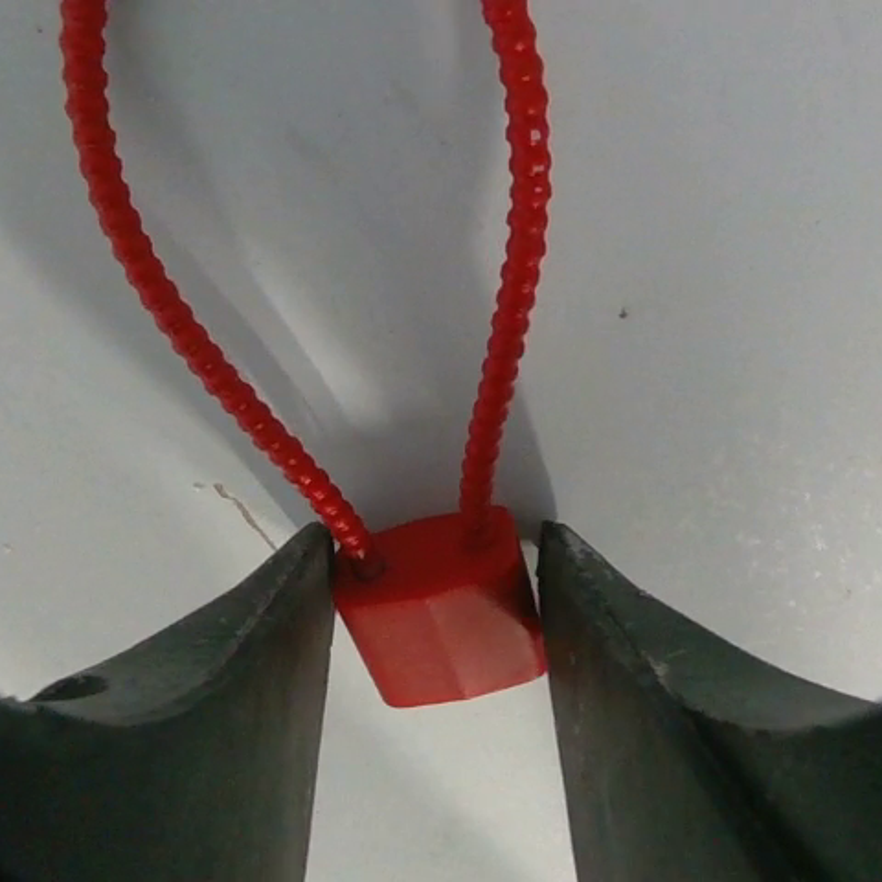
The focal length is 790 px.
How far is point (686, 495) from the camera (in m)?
0.14
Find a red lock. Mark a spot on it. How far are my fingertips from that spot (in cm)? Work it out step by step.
Where the fingertips would meet: at (437, 535), depth ≈ 14.9 cm
Red lock: at (441, 620), depth ≈ 13.6 cm
Ahead = object depth - fingertip depth = 13.6 - 14.9 = -1.3 cm
Right of the fingertips ≈ 0.1 cm
Down from the fingertips ≈ 1.3 cm
Total distance = √(ahead² + right² + down²) = √((-1.3)² + 0.1² + 1.3²) = 1.8 cm
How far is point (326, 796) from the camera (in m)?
0.20
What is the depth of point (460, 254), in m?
0.12
